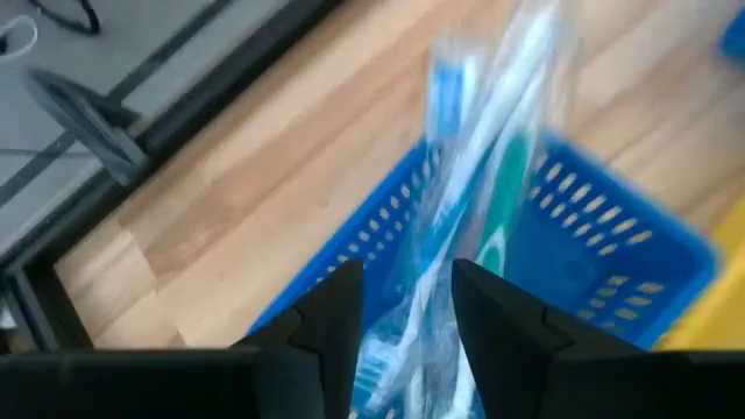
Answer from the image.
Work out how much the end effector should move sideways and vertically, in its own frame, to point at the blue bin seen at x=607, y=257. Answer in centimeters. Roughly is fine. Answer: 10 right, then 2 down
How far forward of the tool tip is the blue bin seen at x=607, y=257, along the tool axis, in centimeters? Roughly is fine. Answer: 6
